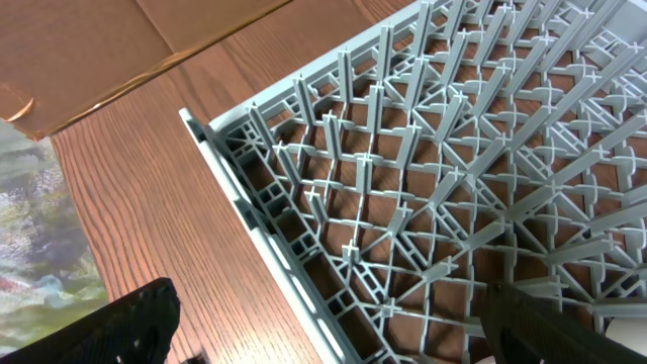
Question: Which is nearer to us in this shot, the surface at (x=250, y=278) or the surface at (x=48, y=222)? Reply in plain English.
Answer: The nearer one is the surface at (x=250, y=278).

Question: depth check: the surface at (x=585, y=105) vs the surface at (x=553, y=300), which is farther
Reply in plain English.
Answer: The surface at (x=585, y=105) is further away.

Question: checking depth order, the surface at (x=335, y=60) or the surface at (x=466, y=219) nearer the camera? Reply in plain English.
Answer: The surface at (x=466, y=219) is in front.

